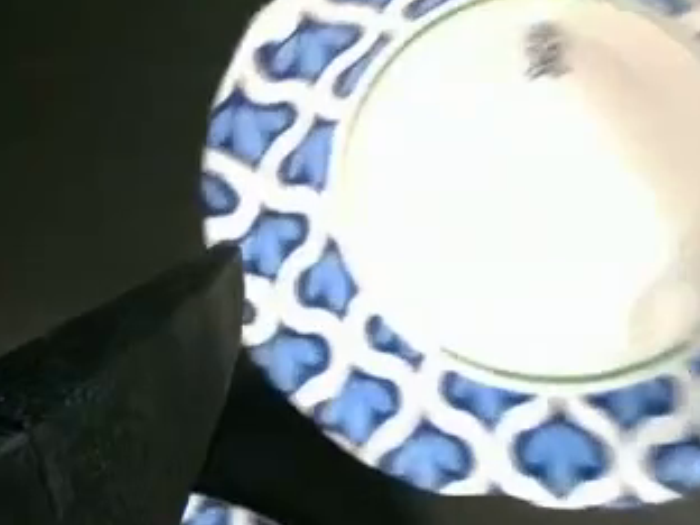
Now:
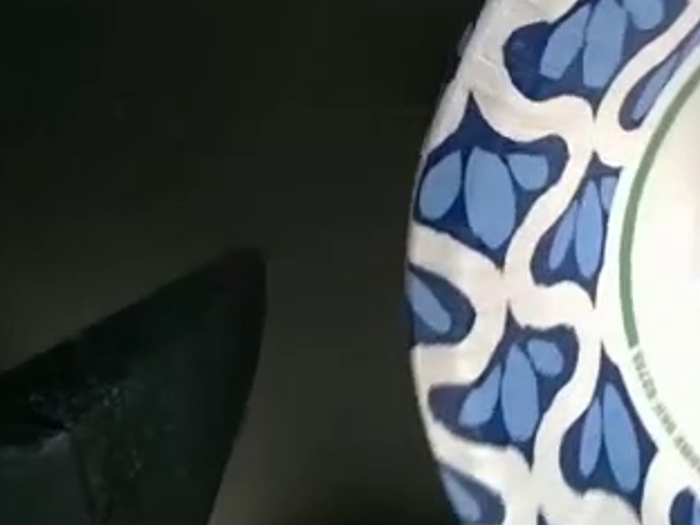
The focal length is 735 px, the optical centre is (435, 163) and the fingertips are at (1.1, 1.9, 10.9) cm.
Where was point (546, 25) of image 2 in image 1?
[277, 44]
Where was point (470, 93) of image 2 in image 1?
[237, 74]
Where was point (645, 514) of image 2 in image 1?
[345, 324]
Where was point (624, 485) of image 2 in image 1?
[334, 306]
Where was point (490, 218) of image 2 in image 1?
[247, 146]
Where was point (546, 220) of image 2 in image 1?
[285, 149]
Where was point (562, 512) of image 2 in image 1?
[294, 318]
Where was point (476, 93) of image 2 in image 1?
[240, 75]
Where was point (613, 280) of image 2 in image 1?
[332, 187]
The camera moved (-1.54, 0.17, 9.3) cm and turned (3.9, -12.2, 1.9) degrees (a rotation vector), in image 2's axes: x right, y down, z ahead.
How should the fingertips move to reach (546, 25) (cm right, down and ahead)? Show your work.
Match in image 1: (277, 44)
Lens distortion: small
Without the rotation = (277, 44) rotated by (-3.9, 12.2, -1.9) degrees = (434, 100)
Shift in x = 434 − 546 = -112 px
Pixels from centre = 434 − 435 = -1 px
Depth = (focal length × move right − pixels from centre × move ahead) / shift = (735 × (-1.54) − (-1) × 9.3) / (-112) = (-1131.9 − (-9.3)) / (-112) = -1122.6 / (-112) = 10.0 cm
Right of the camera = (x − centre x) × depth / focal length = (546 − 435) × 10.0 / 735 = 1.5 cm
Down from the camera = (y − centre y) × depth / focal length = (25 − 163) × 10.0 / 735 = -1.9 cm
Offset = (right, down, depth) − fingertips = (1.5, -1.9, 10.0) − (1.1, 1.9, 10.9) = (0.4, -3.8, -0.9) cm
Between the fingers? no
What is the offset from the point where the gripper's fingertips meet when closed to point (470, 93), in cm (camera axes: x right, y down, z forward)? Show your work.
Match in image 1: (237, 74)
Lens distortion: small
Without the rotation = (237, 74) rotated by (-3.9, 12.2, -1.9) degrees = (397, 131)
Shift in x = 397 − 470 = -73 px
Pixels from centre = 397 − 435 = -38 px
Depth = (focal length × move right − pixels from centre × move ahead) / shift = (735 × (-1.54) − (-38) × 9.3) / (-73) = (-1131.9 − (-353.4)) / (-73) = -778.5 / (-73) = 10.7 cm
Right of the camera = (x − centre x) × depth / focal length = (470 − 435) × 10.7 / 735 = 0.5 cm
Down from the camera = (y − centre y) × depth / focal length = (93 − 163) × 10.7 / 735 = -1.0 cm
Offset = (right, down, depth) − fingertips = (0.5, -1.0, 10.7) − (1.1, 1.9, 10.9) = (-0.6, -2.9, -0.2) cm
Between the fingers? no
